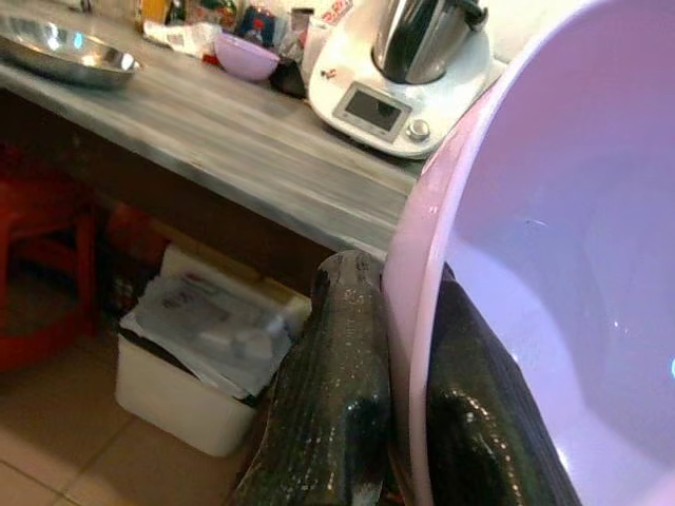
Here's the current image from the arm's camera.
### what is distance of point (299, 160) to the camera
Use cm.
55 cm

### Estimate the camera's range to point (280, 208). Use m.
0.40 m

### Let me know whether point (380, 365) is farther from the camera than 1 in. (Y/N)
Y

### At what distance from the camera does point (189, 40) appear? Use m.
0.91 m

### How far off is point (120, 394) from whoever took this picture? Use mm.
943 mm

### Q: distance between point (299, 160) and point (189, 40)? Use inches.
22 in

